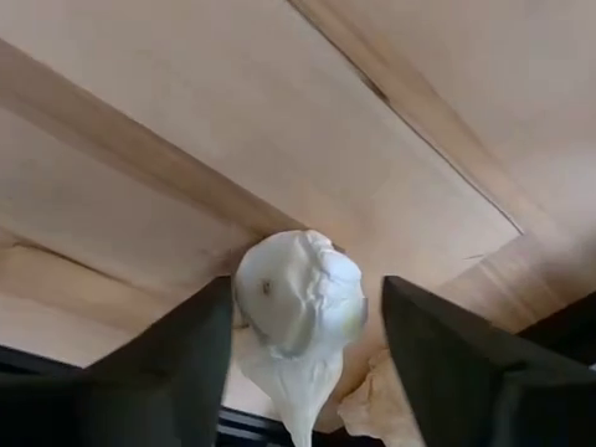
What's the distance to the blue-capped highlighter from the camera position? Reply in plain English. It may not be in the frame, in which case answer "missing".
missing
Would the white garlic bulb be more than 140 millimeters from the camera in this shot? Yes or no? It may not be in the frame, in which case answer "missing".
no
Estimate how far the point at (78,268) lies from the point at (364,83) in the physical scene. Reply in plain English.
Between the point at (364,83) and the point at (78,268), the distance is 91 millimeters.
depth of the point at (297,148)
Reply in plain English.
The camera sees the point at (297,148) at a depth of 96 millimeters.
